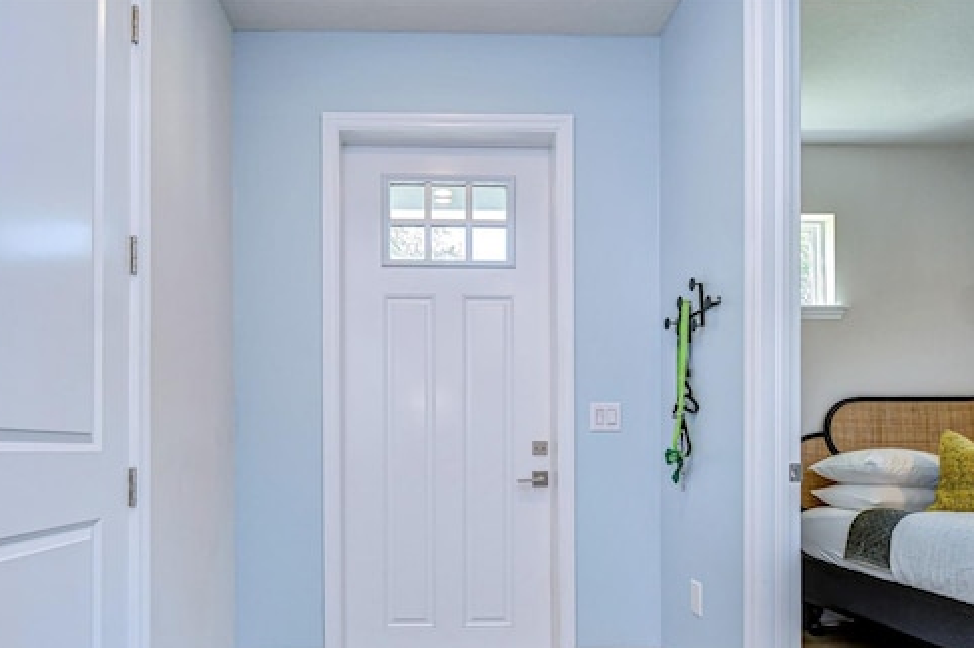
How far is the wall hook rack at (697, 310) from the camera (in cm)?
241.8
